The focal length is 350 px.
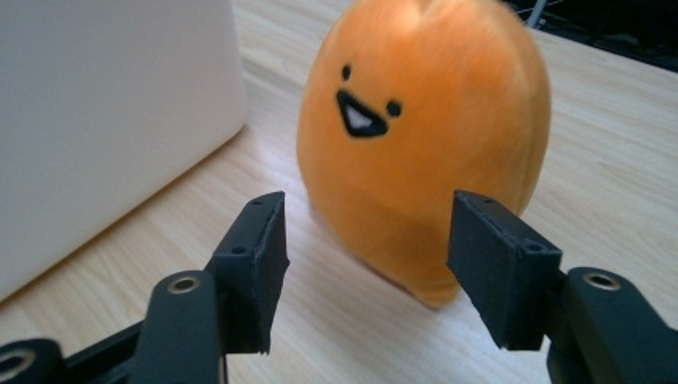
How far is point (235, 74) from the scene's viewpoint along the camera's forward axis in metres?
0.23

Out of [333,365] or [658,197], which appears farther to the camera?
[658,197]

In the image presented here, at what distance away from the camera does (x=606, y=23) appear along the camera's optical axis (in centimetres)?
169.4

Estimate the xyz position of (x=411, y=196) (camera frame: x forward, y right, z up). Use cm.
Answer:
(14.4, 3.0, -0.2)

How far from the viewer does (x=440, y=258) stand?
0.524 feet

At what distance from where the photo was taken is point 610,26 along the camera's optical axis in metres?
1.70

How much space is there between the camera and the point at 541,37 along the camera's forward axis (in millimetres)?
404

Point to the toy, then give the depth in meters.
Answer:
(432, 136), 0.135 meters

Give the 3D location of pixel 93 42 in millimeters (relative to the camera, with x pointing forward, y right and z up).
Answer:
(152, -108, 66)

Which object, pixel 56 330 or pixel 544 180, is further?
pixel 544 180

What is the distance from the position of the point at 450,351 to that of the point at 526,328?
4.83 inches

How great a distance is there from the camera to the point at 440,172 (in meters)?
0.14

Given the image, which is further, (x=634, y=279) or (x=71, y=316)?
(x=634, y=279)

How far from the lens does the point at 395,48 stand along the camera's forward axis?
13.0 centimetres

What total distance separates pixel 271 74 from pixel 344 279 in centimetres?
22.2

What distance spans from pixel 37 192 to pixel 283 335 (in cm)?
13.9

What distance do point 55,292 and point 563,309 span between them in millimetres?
240

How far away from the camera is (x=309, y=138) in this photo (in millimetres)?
172
